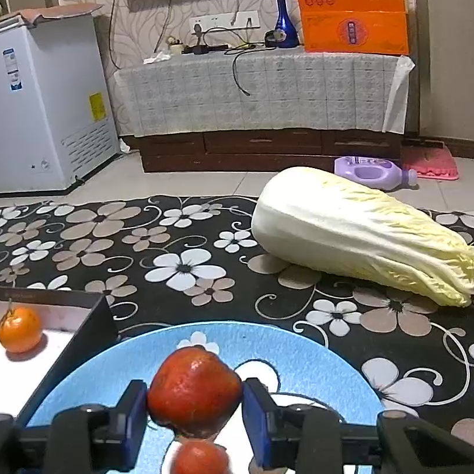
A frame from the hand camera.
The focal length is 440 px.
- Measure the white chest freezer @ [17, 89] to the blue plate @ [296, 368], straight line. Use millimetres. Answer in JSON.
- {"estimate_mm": 1894}
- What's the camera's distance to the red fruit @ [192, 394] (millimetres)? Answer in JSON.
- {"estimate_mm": 134}
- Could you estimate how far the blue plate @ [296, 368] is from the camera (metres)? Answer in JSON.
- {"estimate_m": 0.260}
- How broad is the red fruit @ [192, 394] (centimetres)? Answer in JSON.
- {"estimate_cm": 2.8}
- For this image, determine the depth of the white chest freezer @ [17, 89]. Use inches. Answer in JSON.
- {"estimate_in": 66.4}
